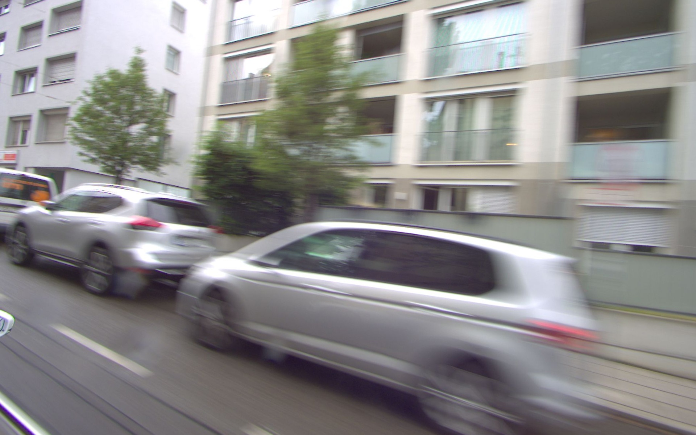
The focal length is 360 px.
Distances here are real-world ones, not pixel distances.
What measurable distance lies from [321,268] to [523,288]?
6.98ft

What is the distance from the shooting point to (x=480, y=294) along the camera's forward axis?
2.96 metres

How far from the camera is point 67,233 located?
20.0ft

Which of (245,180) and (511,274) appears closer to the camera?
(511,274)

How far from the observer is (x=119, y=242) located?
17.7ft

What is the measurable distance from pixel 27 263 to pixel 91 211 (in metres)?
2.00

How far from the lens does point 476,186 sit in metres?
11.1

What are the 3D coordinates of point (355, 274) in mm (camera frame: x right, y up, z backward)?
(54, -431, -3418)

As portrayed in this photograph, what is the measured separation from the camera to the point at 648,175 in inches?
362

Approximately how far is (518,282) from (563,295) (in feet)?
1.08

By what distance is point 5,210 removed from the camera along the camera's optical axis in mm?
8610

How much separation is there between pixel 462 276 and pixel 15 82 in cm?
3160

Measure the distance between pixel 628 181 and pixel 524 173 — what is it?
19.8ft

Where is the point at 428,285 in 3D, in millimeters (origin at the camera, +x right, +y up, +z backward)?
(694, -490, -3156)

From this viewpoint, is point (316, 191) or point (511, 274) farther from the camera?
point (316, 191)

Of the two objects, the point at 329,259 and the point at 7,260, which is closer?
the point at 329,259

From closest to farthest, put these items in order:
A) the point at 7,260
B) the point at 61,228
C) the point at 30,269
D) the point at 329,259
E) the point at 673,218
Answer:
the point at 329,259 → the point at 61,228 → the point at 30,269 → the point at 7,260 → the point at 673,218

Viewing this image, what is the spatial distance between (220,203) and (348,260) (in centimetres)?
752

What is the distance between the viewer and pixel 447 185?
11556 millimetres

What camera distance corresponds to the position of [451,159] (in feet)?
38.2

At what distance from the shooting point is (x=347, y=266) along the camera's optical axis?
3.44 metres

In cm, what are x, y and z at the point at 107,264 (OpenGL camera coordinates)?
(-372, -55, -549)

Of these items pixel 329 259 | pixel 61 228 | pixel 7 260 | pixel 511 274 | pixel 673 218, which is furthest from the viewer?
pixel 673 218
